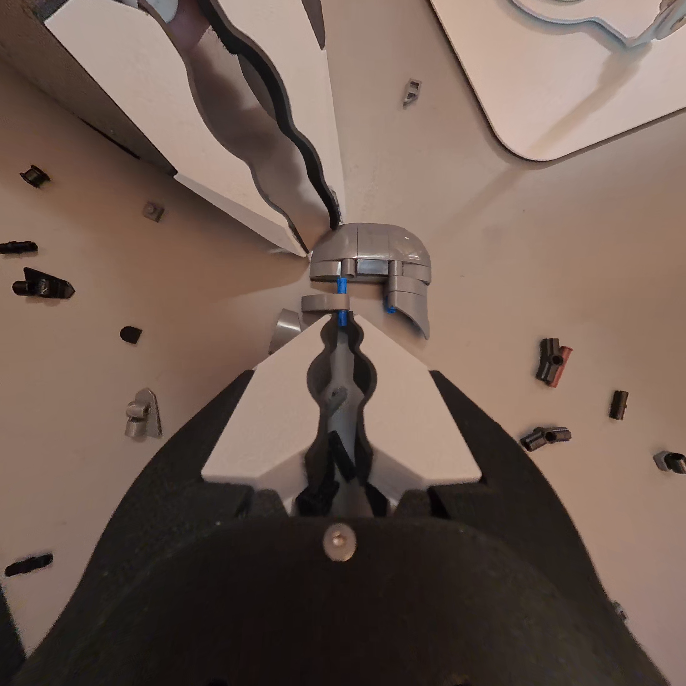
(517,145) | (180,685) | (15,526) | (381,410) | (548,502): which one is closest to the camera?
(180,685)

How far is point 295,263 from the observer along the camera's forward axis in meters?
0.157

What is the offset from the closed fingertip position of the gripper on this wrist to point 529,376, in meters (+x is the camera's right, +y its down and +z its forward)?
(0.104, 0.033, 0.009)

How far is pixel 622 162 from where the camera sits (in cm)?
17.7

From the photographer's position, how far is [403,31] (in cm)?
17.4

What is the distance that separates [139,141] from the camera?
95 millimetres

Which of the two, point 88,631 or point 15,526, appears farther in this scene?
point 15,526

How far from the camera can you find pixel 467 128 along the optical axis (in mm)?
172

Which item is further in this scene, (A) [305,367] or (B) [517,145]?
(B) [517,145]

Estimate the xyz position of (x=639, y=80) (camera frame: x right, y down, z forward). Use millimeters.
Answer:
(184, -163, 179)

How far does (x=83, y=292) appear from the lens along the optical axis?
5.80 inches

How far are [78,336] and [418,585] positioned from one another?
0.181 meters

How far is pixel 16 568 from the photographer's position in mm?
129

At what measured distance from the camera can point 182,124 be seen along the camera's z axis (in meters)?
0.097

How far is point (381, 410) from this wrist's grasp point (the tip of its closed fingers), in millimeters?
80

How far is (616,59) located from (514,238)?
0.136m

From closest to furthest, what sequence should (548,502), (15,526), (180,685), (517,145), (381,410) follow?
(180,685)
(548,502)
(381,410)
(15,526)
(517,145)

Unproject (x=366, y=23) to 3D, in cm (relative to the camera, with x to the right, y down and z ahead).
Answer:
(1.4, -19.2, 17.3)

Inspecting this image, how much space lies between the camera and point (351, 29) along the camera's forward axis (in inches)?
6.77

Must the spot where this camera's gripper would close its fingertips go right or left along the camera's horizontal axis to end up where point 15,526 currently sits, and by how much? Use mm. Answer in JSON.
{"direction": "left", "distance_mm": 154}

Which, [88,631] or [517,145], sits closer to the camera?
[88,631]

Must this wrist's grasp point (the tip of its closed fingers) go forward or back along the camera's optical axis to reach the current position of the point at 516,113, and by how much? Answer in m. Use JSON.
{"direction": "forward", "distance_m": 0.019}

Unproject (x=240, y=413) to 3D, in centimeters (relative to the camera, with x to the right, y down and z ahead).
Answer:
(-2.8, 1.9, 7.9)

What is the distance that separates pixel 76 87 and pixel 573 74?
0.254 m

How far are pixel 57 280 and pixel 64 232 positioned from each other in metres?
0.027

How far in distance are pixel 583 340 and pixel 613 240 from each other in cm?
6.5

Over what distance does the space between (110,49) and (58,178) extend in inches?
4.25
